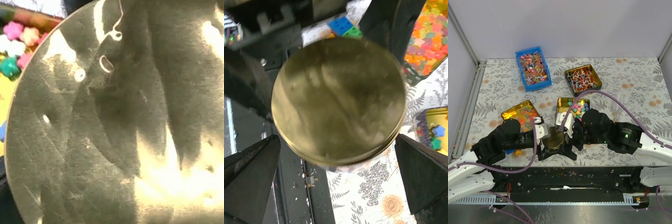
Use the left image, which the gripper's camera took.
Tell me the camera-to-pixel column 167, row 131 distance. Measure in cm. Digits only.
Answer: 8.7
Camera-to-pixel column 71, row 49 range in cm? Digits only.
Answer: 9.5
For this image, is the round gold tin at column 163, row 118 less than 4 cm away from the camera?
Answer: No
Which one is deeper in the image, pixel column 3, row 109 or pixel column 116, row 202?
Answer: pixel column 3, row 109
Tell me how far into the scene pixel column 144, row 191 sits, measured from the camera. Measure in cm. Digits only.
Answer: 8.5
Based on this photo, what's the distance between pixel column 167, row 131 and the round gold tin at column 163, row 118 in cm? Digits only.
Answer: 0.3
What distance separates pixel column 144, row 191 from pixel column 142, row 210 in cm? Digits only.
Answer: 0.5
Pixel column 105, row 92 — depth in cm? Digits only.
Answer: 9.1
